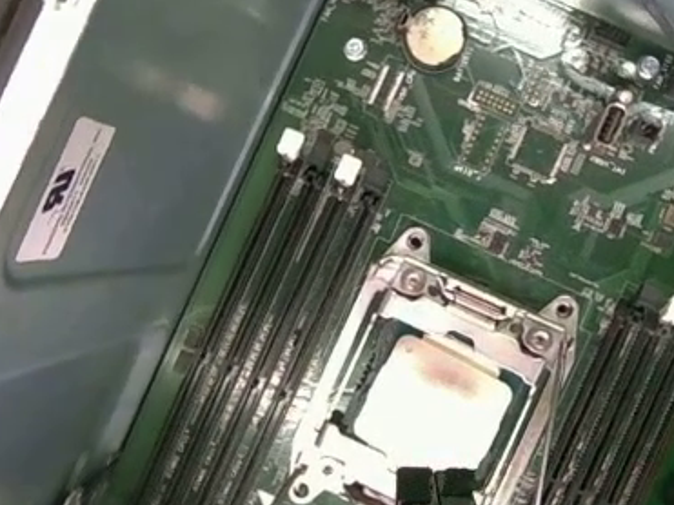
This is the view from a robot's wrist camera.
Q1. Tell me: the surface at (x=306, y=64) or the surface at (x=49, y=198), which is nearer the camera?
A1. The surface at (x=49, y=198).

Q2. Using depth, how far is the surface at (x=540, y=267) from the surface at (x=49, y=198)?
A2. 16.1 cm.

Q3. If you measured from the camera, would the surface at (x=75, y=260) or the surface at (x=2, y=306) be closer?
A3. The surface at (x=2, y=306).

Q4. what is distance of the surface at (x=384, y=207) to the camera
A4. 24.7 cm.

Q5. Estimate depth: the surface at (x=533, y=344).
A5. 23.5 cm.

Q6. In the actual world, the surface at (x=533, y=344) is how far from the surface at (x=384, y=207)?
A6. 6.8 cm.

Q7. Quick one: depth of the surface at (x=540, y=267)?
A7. 24.2 cm.

